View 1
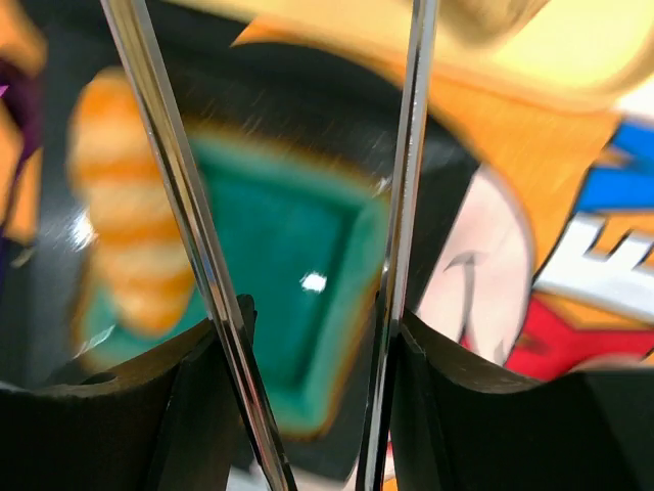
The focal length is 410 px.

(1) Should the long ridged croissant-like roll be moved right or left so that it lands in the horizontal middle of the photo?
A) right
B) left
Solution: A
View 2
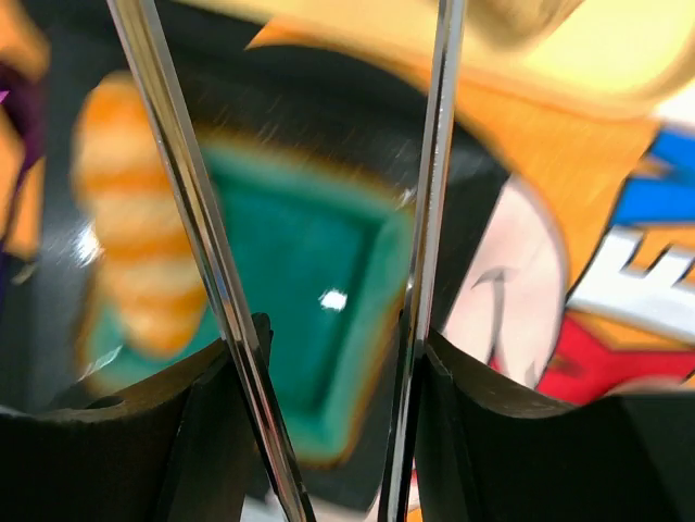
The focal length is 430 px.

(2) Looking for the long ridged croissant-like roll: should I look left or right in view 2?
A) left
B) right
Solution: A
